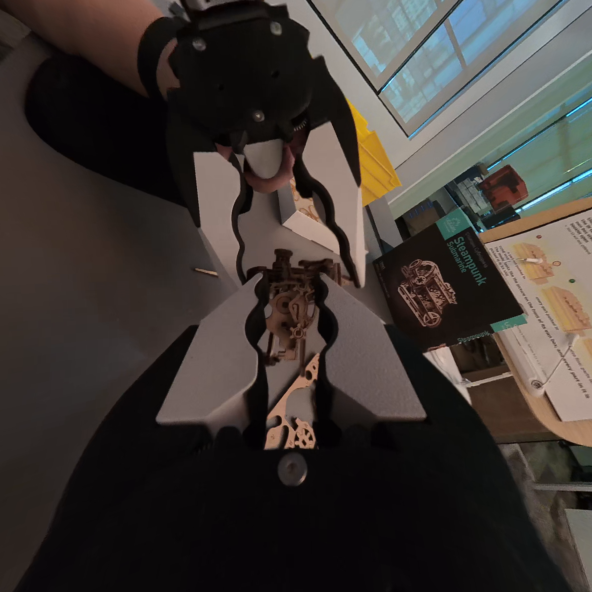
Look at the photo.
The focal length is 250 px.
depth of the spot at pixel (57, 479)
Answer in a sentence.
The spot at pixel (57, 479) sits 12.2 cm from the camera.
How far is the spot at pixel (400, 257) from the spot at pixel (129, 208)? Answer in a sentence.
A string stretched from the spot at pixel (400, 257) to the spot at pixel (129, 208) would measure 42.2 cm.
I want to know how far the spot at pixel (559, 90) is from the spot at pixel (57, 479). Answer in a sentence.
The spot at pixel (57, 479) lies at a distance from the spot at pixel (559, 90) of about 410.9 cm.
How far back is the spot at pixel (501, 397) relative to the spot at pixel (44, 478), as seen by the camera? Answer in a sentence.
With the spot at pixel (44, 478) set to zero depth, the spot at pixel (501, 397) sits at 205.3 cm.
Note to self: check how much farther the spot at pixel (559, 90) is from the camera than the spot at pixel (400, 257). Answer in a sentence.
From the camera, the spot at pixel (559, 90) is more distant than the spot at pixel (400, 257) by 195.5 cm.
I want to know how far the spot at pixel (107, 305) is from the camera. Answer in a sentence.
The distance between the camera and the spot at pixel (107, 305) comes out to 16.8 cm.
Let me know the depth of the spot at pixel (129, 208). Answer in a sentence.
The spot at pixel (129, 208) is at a depth of 21.0 cm.
